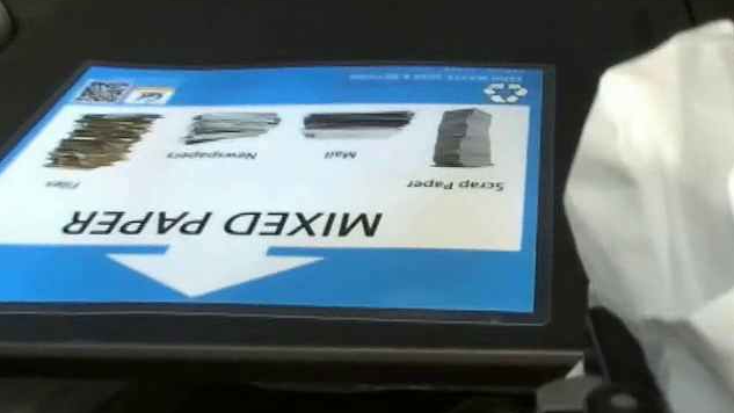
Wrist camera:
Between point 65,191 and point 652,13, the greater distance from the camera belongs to point 652,13.
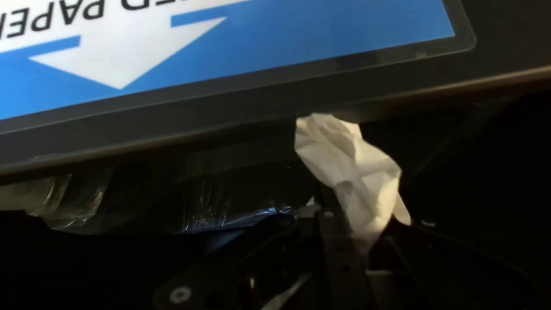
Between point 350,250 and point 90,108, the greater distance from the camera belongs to point 90,108.
